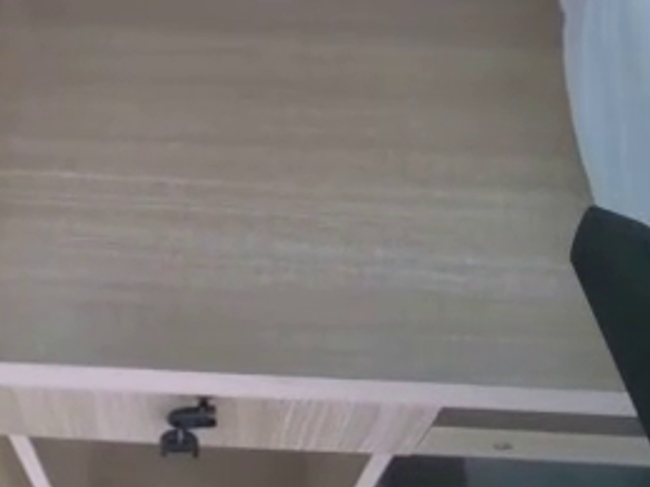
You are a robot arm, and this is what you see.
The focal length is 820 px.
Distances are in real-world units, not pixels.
Pixel x=66, y=470 and pixel x=201, y=275: distance?
Answer: 0.420 metres
If I'm looking through this camera, how far away is pixel x=396, y=375?
Answer: 0.454 metres
Determine the distance from pixel x=371, y=305 to pixel x=458, y=146.
Answer: 0.141 metres
Guess how far pixel x=66, y=470 is from the lens.
Answer: 0.787 metres
